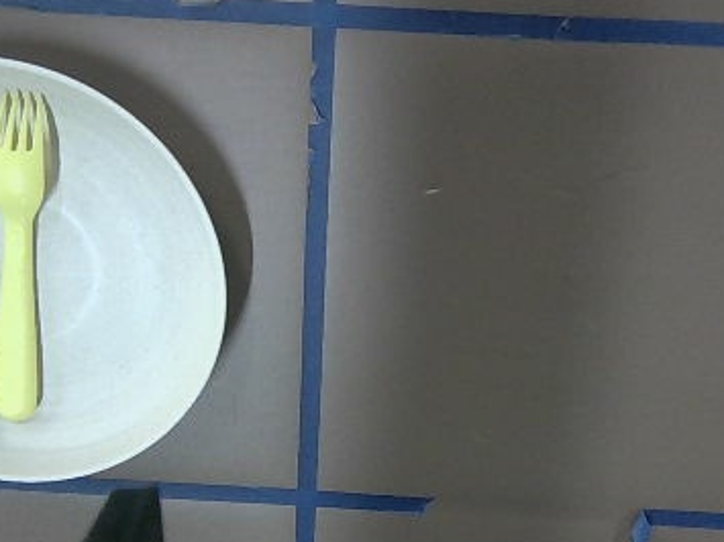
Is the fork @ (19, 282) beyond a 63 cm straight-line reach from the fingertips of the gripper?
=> No
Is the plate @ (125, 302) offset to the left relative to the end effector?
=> Yes
